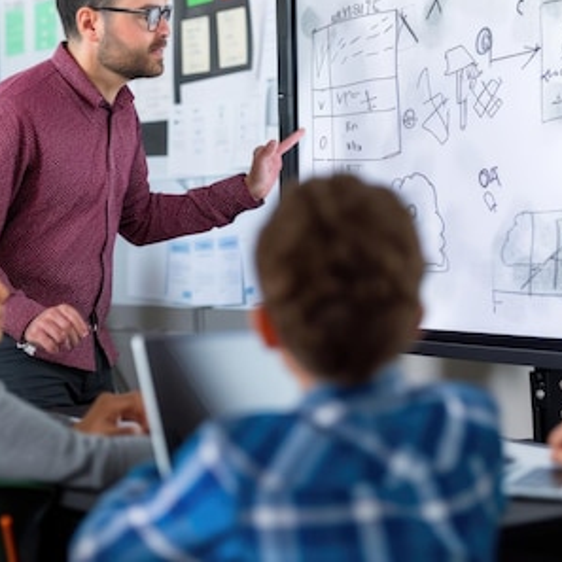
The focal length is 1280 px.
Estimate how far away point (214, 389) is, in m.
1.52
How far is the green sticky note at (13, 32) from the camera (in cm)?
394.9
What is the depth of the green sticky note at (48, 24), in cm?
376.4
